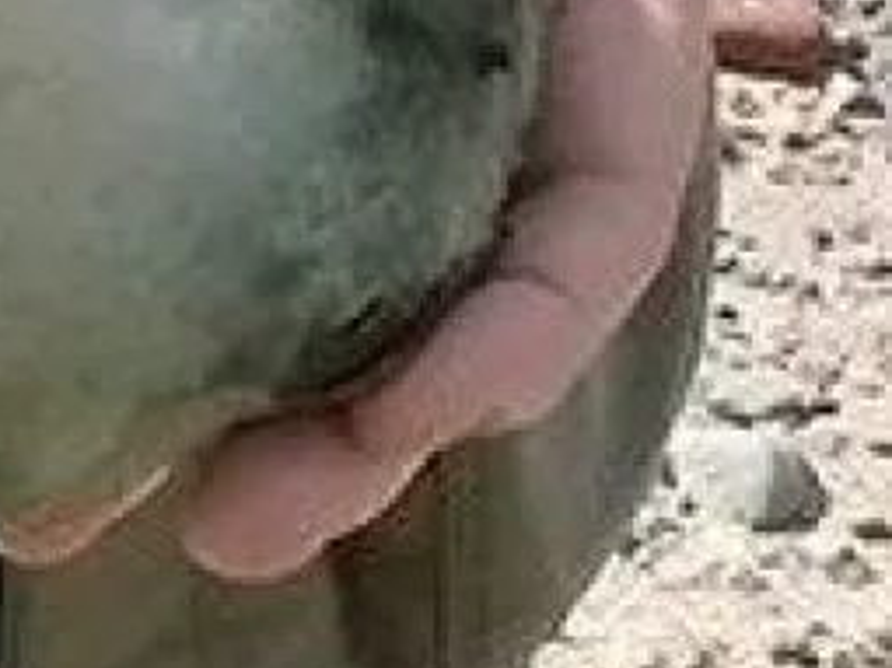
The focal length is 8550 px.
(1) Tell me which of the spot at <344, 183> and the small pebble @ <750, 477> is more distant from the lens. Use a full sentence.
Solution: Given the spot at <344, 183> and the small pebble @ <750, 477>, the farther one from the lens is the small pebble @ <750, 477>.
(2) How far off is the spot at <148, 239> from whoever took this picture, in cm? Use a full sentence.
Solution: Seen from the camera, the spot at <148, 239> lies at a depth of 128.7 centimeters.
